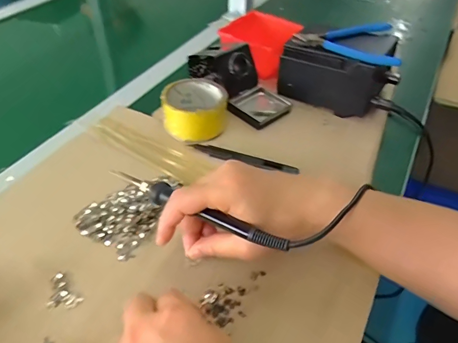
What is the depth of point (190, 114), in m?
0.49
